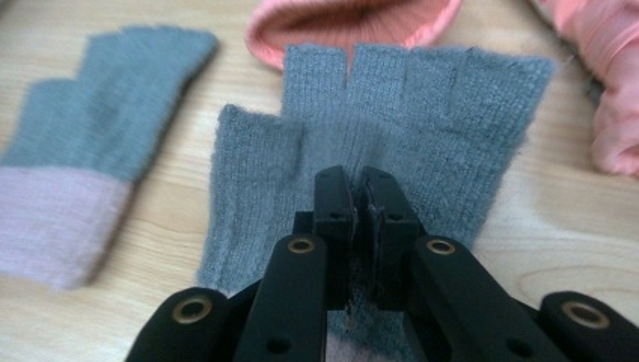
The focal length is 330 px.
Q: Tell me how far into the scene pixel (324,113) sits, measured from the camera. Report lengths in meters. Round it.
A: About 0.10 m.
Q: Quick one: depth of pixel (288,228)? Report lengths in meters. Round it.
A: About 0.10 m.
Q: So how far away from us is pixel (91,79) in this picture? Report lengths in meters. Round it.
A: About 0.19 m.
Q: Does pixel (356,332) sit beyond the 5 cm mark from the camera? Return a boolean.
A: True
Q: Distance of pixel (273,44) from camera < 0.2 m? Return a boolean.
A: True
